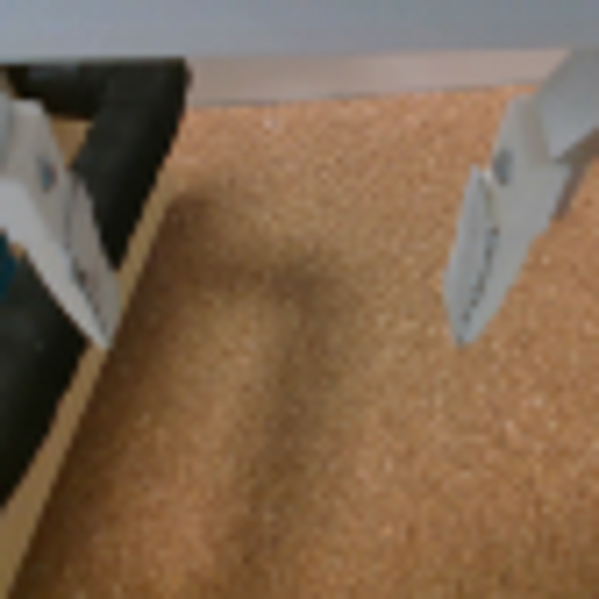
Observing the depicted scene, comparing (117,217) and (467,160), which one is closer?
(117,217)

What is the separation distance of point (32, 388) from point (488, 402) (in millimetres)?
221

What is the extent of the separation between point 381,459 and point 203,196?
0.743 ft

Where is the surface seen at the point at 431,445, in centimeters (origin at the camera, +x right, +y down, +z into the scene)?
(5.9, 6.9, 35.6)

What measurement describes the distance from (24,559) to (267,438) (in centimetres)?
13.0

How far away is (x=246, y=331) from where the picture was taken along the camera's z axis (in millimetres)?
420

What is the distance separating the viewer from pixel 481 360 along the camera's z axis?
1.242 ft

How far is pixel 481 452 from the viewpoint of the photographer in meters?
0.349

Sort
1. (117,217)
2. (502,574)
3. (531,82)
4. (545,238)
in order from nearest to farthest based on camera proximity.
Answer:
1. (117,217)
2. (502,574)
3. (545,238)
4. (531,82)

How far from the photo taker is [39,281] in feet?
0.781

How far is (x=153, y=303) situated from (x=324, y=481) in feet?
0.523

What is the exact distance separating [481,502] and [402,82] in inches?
11.69

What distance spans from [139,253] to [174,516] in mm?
180

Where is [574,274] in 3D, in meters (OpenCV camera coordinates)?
(0.141, -0.014, 0.399)

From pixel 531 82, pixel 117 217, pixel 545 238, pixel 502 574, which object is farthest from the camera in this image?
pixel 531 82

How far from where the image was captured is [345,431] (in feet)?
1.212

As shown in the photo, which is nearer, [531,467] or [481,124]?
[531,467]

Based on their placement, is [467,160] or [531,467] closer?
[531,467]

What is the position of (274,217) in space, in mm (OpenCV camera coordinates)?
(-20, -52, 470)

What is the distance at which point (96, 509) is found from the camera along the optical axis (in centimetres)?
37.2

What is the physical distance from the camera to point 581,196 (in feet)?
1.407

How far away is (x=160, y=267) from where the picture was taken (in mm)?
464

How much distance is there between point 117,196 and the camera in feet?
0.879
